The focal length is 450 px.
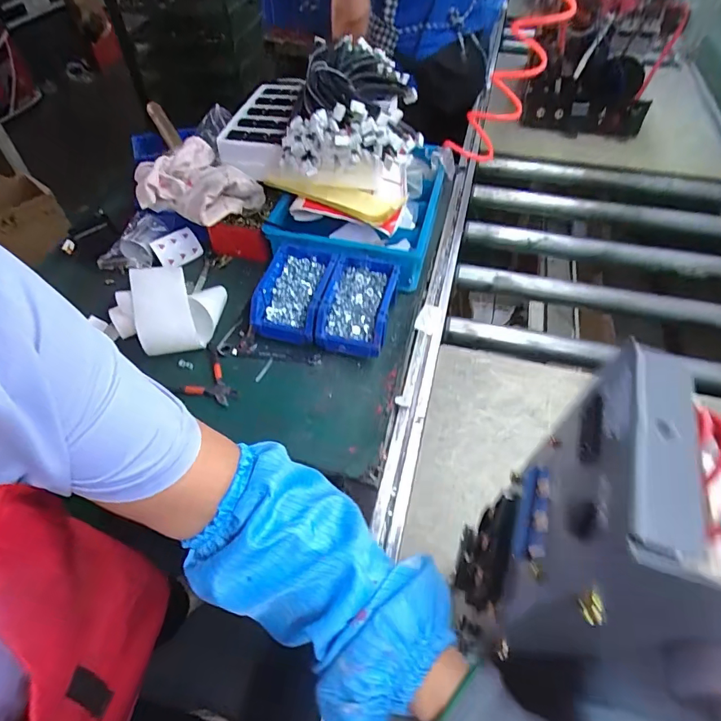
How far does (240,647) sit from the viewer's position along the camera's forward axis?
104.6 cm

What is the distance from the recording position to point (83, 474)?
24.1 centimetres

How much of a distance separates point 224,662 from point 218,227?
97.5cm

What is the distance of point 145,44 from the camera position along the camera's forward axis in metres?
2.156

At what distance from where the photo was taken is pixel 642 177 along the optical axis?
1059 millimetres

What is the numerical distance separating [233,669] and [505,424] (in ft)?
2.905

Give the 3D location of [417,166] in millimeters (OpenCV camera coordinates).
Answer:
(111, -378, 874)

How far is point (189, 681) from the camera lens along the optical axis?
1.027 metres

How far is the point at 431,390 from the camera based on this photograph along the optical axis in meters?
0.684

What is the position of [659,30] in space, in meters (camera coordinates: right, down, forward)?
(0.662, -0.732, 0.997)

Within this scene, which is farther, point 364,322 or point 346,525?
point 364,322

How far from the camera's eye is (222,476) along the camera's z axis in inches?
12.13

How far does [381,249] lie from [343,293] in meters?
0.100

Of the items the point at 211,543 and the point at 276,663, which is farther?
the point at 276,663

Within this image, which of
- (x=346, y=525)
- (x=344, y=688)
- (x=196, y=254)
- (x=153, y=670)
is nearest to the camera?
(x=344, y=688)

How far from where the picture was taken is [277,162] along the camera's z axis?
0.793m

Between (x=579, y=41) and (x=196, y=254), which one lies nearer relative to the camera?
(x=196, y=254)

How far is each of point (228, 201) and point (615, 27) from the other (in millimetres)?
919

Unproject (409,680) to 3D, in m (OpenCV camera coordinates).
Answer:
(0.026, 0.169, 0.238)

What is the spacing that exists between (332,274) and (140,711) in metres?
0.947

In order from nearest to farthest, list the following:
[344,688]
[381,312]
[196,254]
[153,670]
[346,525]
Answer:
1. [344,688]
2. [346,525]
3. [381,312]
4. [196,254]
5. [153,670]

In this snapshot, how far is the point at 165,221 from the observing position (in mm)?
841

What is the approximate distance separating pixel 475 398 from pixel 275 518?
17.76 inches
